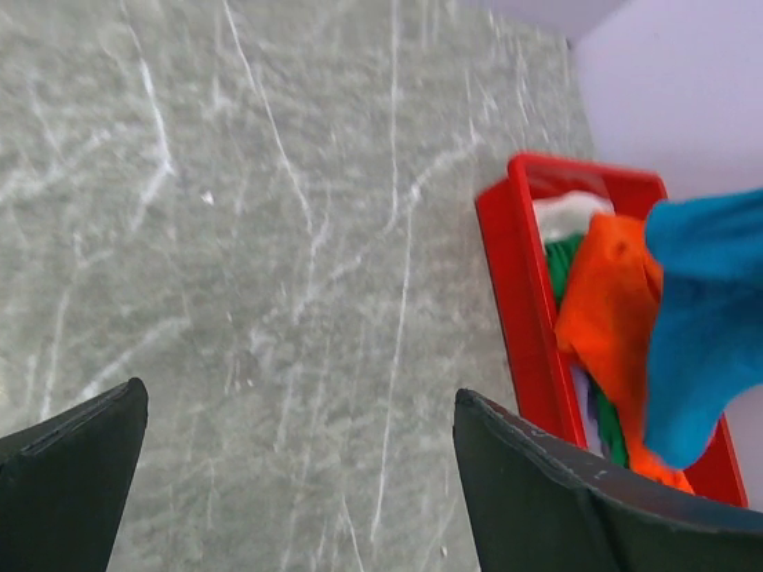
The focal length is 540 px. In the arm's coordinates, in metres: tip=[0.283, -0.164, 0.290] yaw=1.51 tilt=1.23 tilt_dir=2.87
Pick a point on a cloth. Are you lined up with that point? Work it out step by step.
Cloth: pixel (705, 241)
Spot straight below the gripper: (114, 453)
Gap right in the image: about 0.374 m
Gap up in the image: about 0.162 m
Image right, in the arm's axes = (cos(yaw), sin(yaw)) = (cos(1.51), sin(1.51)) = (0.061, 0.998)
Image up, in the arm's axes = (-sin(yaw), cos(yaw)) = (-0.998, 0.061)
Move = gap right * image right + gap up * image up = 0.374 * (0.061, 0.998) + 0.162 * (-0.998, 0.061) = (-0.139, 0.383) m
New position = tip + move = (0.283, -0.164) + (-0.139, 0.383) = (0.144, 0.219) m
Distance to move = sqrt((-0.139)^2 + 0.383^2) = 0.407 m
Lined up (within 0.02 m)? 0.407 >= 0.02, so no
